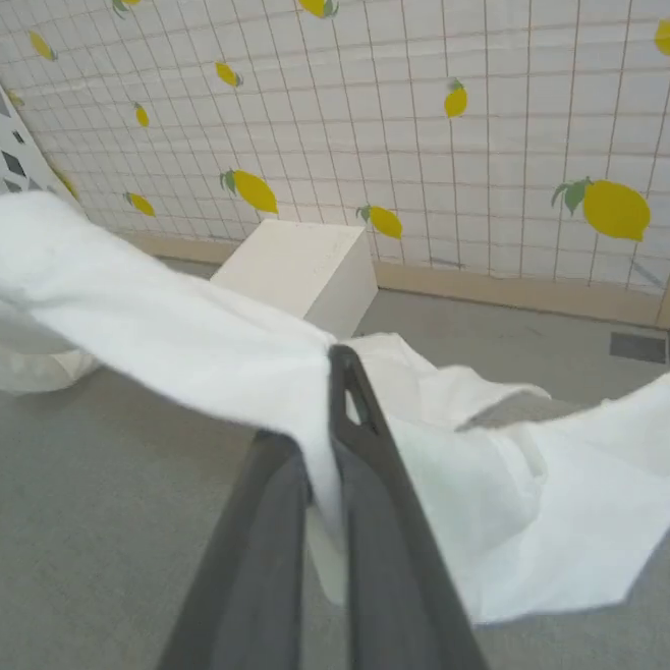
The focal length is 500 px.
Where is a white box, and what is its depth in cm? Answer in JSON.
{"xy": [300, 269], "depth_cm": 83.7}
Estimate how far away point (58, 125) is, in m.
1.08
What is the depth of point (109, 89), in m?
0.94
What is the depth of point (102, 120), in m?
1.01
